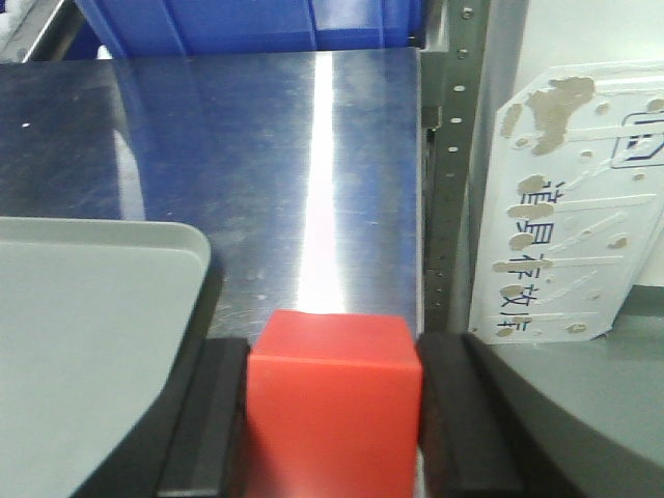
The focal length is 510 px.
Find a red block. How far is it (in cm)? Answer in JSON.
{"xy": [335, 379], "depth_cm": 9.5}
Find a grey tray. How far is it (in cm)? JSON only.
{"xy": [100, 295], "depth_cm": 31.7}
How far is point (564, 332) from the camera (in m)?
1.065
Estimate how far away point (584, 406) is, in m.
0.997
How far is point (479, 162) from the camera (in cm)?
83.2
